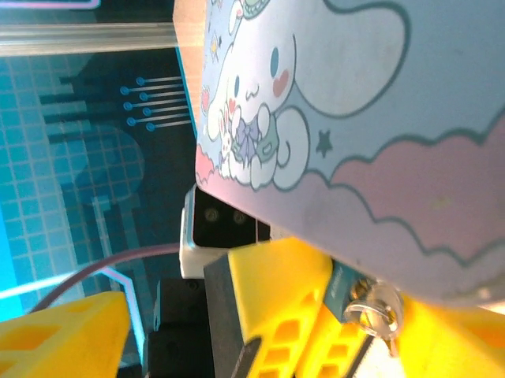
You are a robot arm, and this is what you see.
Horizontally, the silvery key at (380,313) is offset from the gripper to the right.
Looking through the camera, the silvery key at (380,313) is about 8.7 centimeters away.
